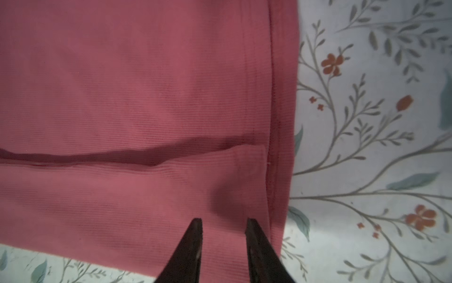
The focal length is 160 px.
Prompt: Give me the in-plane correction for aiming the gripper at the pink cloth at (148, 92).
Response: Left by 5.1 cm and up by 6.5 cm

Prompt: Would the pink cloth remain out ahead of the end effector after it moves 6.4 cm forward?
Response: Nope

